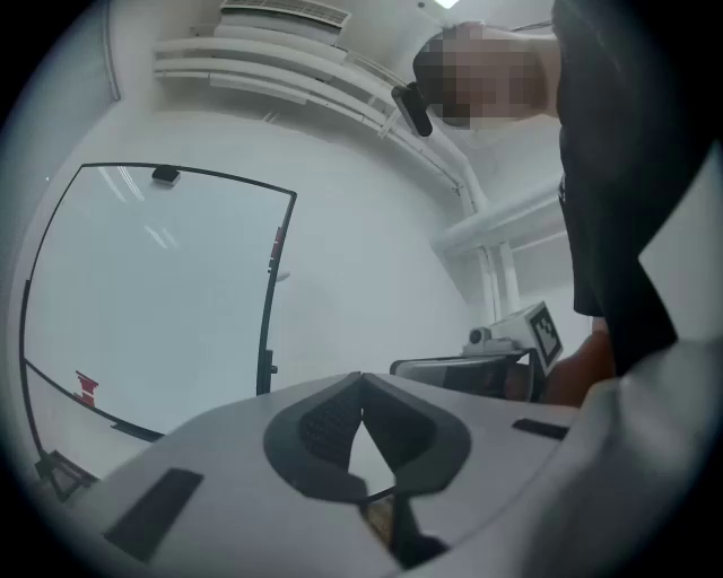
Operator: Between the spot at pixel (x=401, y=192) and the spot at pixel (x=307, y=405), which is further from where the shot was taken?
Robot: spot at pixel (x=401, y=192)
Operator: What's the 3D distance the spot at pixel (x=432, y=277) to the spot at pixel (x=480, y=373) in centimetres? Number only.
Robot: 144
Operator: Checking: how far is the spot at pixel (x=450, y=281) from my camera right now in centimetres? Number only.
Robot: 157
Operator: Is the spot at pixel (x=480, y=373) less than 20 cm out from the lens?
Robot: yes
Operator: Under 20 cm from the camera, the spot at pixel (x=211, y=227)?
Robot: no
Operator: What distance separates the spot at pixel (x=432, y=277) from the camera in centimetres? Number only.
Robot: 144
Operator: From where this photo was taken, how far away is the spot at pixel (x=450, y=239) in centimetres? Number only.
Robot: 137
